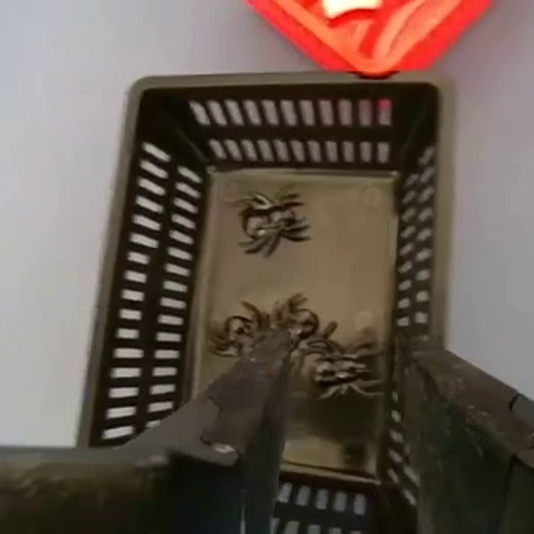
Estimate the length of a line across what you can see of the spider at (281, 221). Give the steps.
Physical size ≈ 2.7 cm
Edge pixels: (241, 225), (303, 219)
Size in the image = sqrt((303 - 241)^2 + (225 - 219)^2) = 62 px
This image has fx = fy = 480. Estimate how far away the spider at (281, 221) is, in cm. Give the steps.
Depth = focal length * physical size / size in the image = 480 * 2.7 / 62 = 20.9 cm
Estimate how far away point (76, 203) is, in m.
0.235
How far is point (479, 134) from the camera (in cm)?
20.1
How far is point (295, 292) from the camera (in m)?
0.204
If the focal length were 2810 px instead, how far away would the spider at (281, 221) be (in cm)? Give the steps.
Depth = focal length * physical size / size in the image = 2810 * 2.7 / 62 = 122.4 cm
